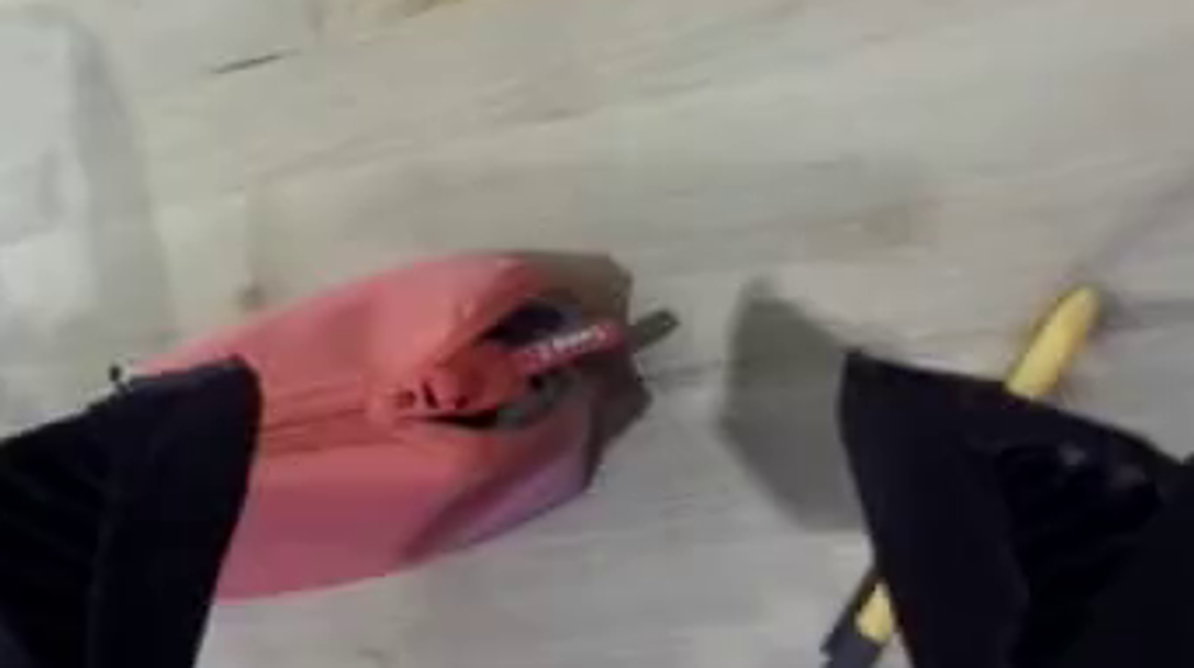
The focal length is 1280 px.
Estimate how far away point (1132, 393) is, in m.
0.340
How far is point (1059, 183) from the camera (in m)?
0.348
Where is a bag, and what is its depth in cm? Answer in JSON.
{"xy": [442, 368], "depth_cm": 33.6}
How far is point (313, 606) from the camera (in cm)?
44.7
